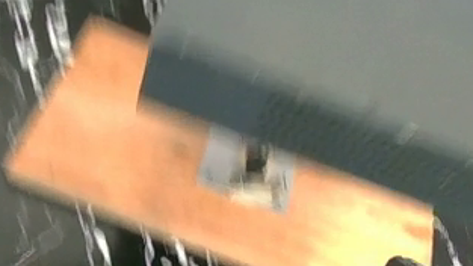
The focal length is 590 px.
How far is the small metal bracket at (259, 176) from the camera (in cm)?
62.2
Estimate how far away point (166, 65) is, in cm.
25.3
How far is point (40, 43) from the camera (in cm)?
64.8
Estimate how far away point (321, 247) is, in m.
0.602
